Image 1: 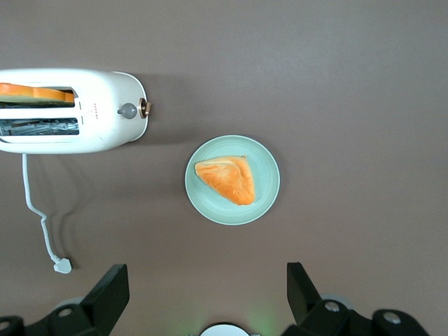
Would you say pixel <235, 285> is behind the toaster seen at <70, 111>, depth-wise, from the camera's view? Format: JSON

{"answer": true}

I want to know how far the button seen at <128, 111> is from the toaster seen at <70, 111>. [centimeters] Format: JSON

{"answer_cm": 8.7}

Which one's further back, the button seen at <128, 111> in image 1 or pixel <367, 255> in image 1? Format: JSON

{"answer": "pixel <367, 255> in image 1"}

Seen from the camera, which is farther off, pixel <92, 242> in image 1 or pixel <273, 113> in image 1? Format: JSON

{"answer": "pixel <92, 242> in image 1"}

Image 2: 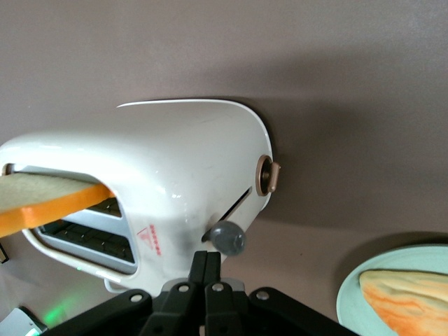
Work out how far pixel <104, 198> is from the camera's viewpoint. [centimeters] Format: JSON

{"answer_cm": 19.8}

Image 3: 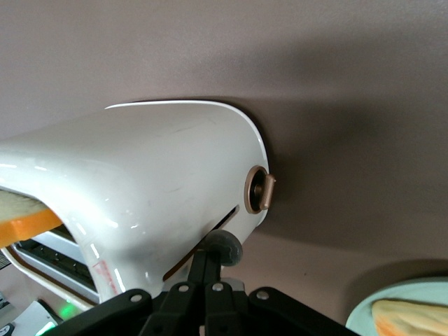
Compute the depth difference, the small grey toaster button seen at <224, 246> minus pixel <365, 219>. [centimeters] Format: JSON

{"answer_cm": -7.2}

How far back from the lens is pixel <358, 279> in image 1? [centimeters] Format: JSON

{"answer_cm": 64.4}

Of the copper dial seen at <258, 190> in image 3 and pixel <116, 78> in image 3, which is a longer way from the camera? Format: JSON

{"answer": "pixel <116, 78> in image 3"}

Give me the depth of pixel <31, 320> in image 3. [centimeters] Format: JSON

{"answer_cm": 91.3}

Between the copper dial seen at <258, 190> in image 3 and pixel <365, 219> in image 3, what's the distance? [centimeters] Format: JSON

{"answer_cm": 9.6}

